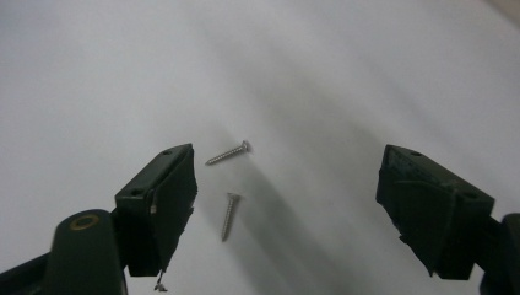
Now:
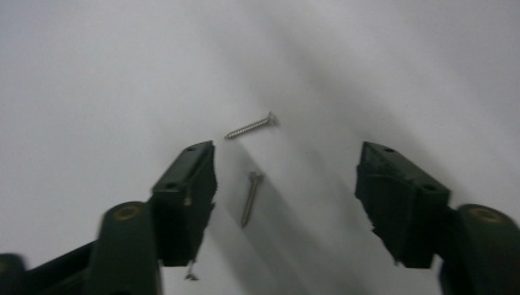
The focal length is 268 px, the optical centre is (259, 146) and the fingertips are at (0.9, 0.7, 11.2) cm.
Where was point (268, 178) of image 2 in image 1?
[244, 197]
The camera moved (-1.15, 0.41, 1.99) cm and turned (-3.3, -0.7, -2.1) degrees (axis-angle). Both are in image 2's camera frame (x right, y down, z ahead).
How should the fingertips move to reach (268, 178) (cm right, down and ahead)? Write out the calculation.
Match in image 1: (244, 197)
Lens distortion: small
With the camera's turn undone = (244, 197) rotated by (3.3, 0.7, 2.1) degrees = (246, 181)
Disparity in x = 246 − 268 = -22 px
Pixels from centre = 246 − 259 = -13 px
Depth = (focal length × move right − pixels from centre × move ahead) ÷ disparity = (268 × (-1.15) − (-13) × 1.99) ÷ (-22) = (-308.2 − (-25.87)) ÷ (-22) = -282.33 ÷ (-22) = 12.8 cm
Right of the camera = (x − centre x) × depth ÷ focal length = (268 − 259) × 12.8 ÷ 268 = 0.4 cm
Down from the camera = (y − centre y) × depth ÷ focal length = (178 − 146) × 12.8 ÷ 268 = 1.5 cm
From the fingertips = (right, down, depth) − fingertips = (0.4, 1.5, 12.8) − (0.9, 0.7, 11.2) = (-0.5, 0.8, 1.6) cm
If I closed now, would that point be between the fingertips? maybe
